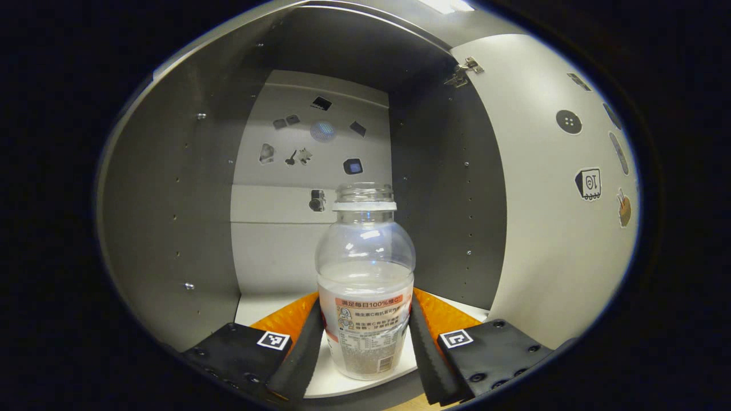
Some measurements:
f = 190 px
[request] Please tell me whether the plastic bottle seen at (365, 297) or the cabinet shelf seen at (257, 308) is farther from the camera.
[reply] cabinet shelf
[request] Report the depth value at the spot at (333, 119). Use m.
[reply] 0.380
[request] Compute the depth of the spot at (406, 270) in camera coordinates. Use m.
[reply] 0.101
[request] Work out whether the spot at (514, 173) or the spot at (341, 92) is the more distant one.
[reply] spot at (341, 92)
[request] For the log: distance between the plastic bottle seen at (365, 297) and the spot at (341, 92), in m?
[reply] 0.516
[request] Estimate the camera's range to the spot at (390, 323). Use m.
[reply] 0.088
